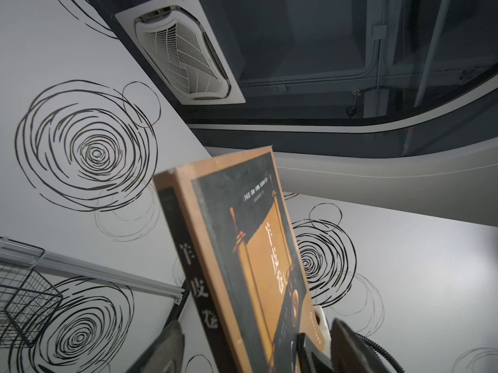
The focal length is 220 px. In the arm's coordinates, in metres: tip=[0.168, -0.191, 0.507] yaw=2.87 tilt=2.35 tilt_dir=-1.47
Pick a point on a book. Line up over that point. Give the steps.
Book: at (221, 194)
Where the gripper would land: (247, 360)
Error right in the image ~ -0.033 m
Error up in the image ~ -0.012 m, ignoring height (the point only appears above the landing spot because of the viewpoint)
Image right, in the arm's axes = (cos(yaw), sin(yaw)) = (cos(2.87), sin(2.87)) = (-0.963, 0.268)
Image up, in the arm's axes = (-sin(yaw), cos(yaw)) = (-0.268, -0.963)
Move = error right * image right + error up * image up = -0.033 * (-0.963, 0.268) + (-0.012) * (-0.268, -0.963) = (0.035, 0.003) m
Target = tip + move = (0.168, -0.191) + (0.035, 0.003) = (0.203, -0.188) m
Length of the move = sqrt(0.035**2 + 0.003**2) = 0.035 m
Lined up already (within 0.02 m)? 0.035 >= 0.02, so no
